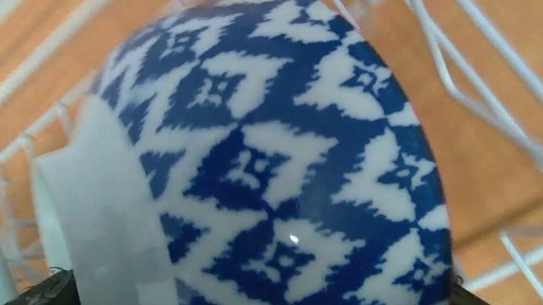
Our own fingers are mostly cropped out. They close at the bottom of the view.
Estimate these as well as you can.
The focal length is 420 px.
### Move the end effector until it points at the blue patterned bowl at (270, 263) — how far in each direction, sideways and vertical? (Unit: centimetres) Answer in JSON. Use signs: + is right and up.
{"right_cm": 0.3, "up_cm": 2.5}

